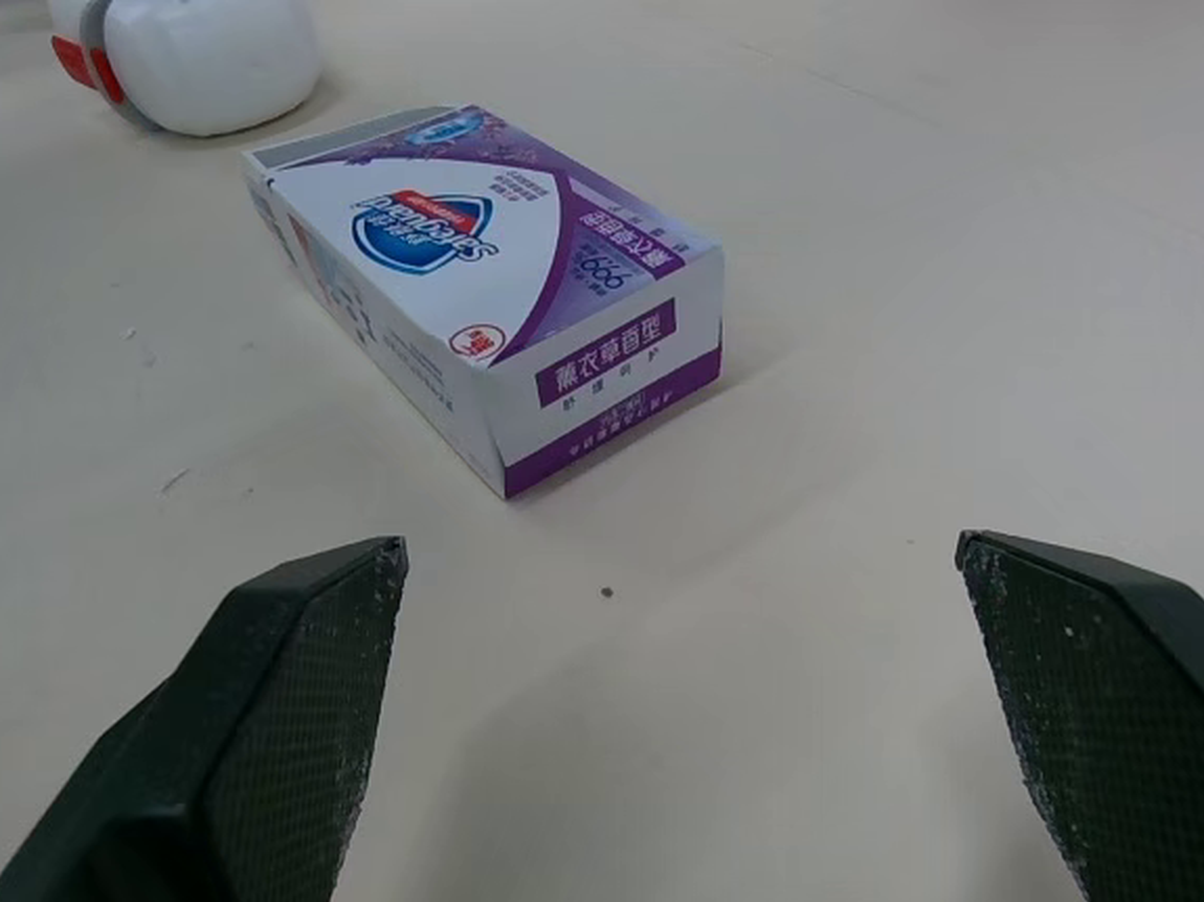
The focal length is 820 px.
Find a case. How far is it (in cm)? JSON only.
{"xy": [189, 55], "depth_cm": 25.6}
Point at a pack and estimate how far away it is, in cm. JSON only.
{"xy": [488, 277], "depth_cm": 16.3}
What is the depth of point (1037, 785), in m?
0.09
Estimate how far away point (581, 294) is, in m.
0.16
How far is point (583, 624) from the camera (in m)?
0.15
